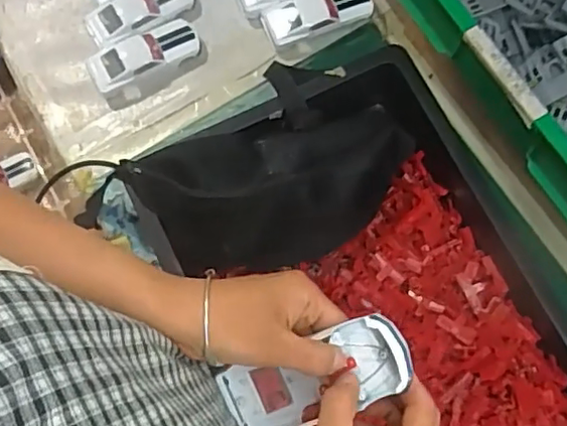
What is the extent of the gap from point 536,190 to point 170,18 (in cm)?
47.4

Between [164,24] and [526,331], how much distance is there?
535 mm

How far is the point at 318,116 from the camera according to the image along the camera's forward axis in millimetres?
615

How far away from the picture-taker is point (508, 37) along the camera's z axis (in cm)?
56.8

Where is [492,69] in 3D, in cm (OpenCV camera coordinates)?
(18.2, -12.4, 52.9)

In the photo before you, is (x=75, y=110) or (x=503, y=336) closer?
(x=503, y=336)

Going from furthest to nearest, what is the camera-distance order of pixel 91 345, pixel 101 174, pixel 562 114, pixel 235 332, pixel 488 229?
1. pixel 101 174
2. pixel 488 229
3. pixel 562 114
4. pixel 235 332
5. pixel 91 345

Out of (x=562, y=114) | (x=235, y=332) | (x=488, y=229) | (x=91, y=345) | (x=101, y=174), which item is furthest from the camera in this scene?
(x=101, y=174)

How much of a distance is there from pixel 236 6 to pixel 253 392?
519 mm

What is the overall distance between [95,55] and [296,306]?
1.647 ft

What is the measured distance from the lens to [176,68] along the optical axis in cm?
73.8

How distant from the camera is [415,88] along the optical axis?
633mm

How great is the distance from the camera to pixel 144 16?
74.7 cm

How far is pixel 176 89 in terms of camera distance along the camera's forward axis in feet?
2.427

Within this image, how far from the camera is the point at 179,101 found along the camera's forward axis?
28.86 inches

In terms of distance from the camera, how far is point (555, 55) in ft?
1.710

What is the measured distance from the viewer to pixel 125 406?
24.3cm

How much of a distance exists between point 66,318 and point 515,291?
480 mm

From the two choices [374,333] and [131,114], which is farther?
[131,114]

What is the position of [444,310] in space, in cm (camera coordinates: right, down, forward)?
(15.7, 9.5, 59.2)

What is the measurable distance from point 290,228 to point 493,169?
24.0cm

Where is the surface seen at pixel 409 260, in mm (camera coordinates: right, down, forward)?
(129, 48, 624)

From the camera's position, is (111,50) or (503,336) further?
(111,50)
